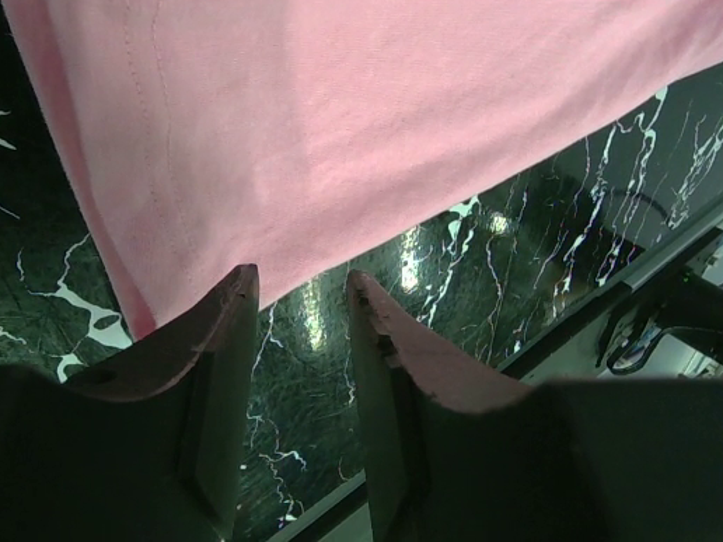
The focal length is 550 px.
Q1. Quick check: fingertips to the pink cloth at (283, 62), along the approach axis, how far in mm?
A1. approx. 44 mm

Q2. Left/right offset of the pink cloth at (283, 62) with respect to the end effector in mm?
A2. left 5 mm

